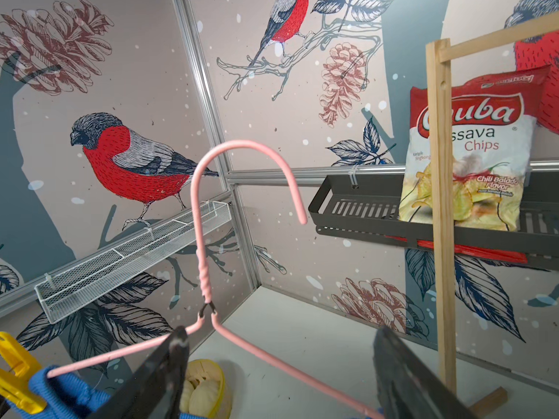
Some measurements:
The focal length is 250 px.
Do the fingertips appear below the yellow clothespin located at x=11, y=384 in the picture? no
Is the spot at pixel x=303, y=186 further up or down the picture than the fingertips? up
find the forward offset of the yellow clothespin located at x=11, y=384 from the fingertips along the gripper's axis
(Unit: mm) 27 millimeters
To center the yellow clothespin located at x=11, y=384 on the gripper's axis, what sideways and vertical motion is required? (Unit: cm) 17.3 centimeters to the left and 8.4 centimeters down
